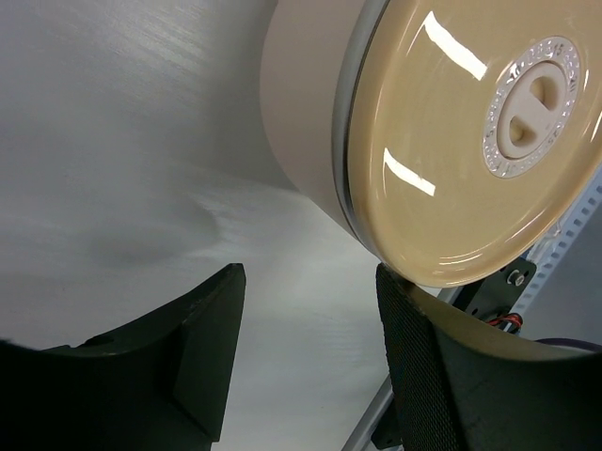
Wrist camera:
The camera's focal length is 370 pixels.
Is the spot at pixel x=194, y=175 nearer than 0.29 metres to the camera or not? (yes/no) Yes.
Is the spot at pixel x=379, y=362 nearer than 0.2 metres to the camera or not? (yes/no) No.
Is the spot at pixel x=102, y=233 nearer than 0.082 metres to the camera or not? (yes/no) No.
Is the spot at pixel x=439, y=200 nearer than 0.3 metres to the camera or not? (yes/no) Yes.
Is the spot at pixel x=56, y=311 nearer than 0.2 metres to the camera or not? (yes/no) Yes.
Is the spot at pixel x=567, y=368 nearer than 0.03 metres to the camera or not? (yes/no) No.
